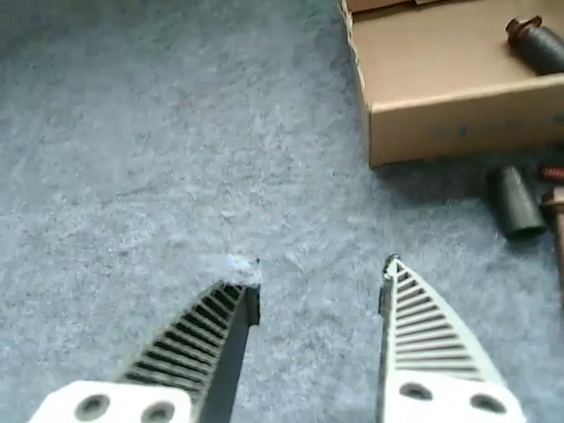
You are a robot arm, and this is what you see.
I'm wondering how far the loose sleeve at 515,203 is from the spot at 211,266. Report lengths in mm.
156 mm

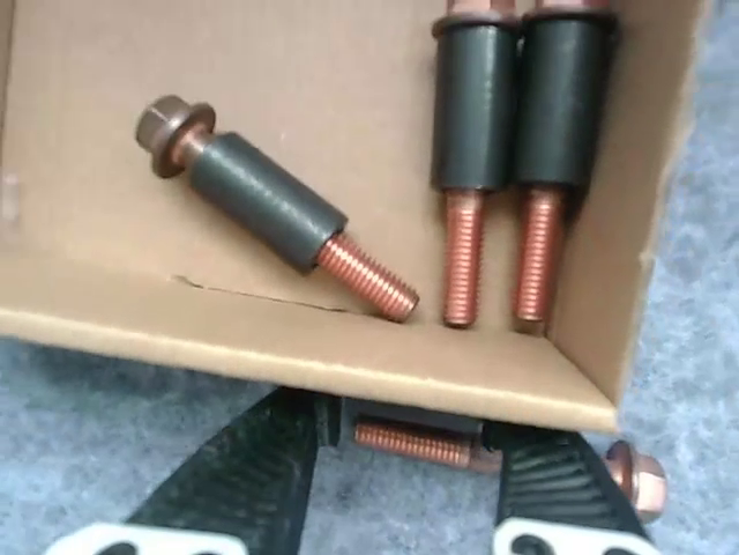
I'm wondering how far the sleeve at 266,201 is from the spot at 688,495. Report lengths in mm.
127 mm

